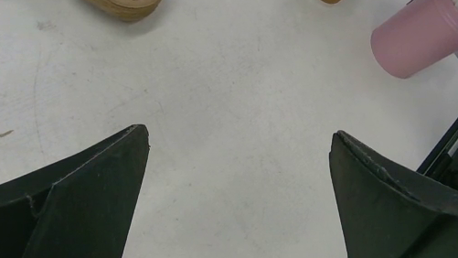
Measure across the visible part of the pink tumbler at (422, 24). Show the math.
Physical size ≈ 9.8 cm
Opposite edges: (407, 4), (445, 56)
Size in the image = √((445 - 407)² + (56 - 4)²) = 64 px
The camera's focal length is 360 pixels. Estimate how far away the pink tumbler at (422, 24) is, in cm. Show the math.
Distance from the camera = focal length × physical size / size in the image = 360 × 9.8 / 64 = 55.1 cm
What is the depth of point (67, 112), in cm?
38.4
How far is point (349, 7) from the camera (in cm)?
63.4
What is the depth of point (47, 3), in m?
0.418
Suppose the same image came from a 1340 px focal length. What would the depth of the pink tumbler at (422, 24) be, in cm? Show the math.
Distance from the camera = focal length × physical size / size in the image = 1340 × 9.8 / 64 = 205.2 cm
